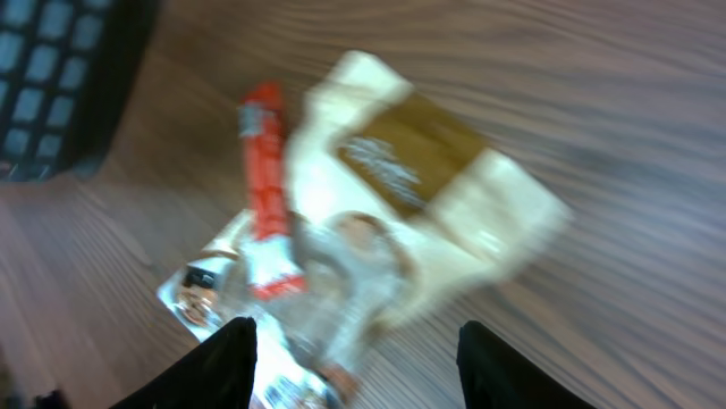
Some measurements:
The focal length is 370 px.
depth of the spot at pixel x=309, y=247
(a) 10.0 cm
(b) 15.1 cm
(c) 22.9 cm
c
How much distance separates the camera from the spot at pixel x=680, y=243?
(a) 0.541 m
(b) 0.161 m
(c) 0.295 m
b
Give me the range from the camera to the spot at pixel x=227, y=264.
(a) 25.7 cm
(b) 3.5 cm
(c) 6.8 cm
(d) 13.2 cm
a
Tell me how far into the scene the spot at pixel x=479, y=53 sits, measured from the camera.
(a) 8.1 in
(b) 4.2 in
a
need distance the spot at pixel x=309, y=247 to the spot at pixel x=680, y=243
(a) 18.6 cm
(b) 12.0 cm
a
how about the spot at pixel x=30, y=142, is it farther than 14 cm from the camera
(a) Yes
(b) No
a
